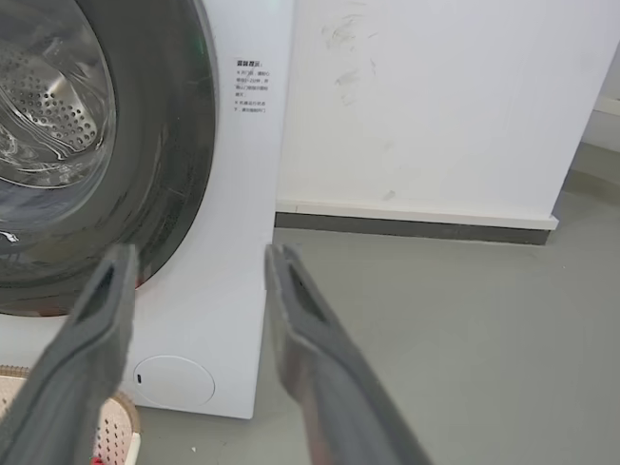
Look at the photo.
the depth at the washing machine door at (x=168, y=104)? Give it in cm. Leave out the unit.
38.0
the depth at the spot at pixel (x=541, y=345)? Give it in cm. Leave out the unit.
96.9
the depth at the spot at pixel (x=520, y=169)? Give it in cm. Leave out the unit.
117.8
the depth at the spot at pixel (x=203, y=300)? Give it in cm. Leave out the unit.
55.5
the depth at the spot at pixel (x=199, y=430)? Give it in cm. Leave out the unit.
68.1
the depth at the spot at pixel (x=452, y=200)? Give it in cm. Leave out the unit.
119.4
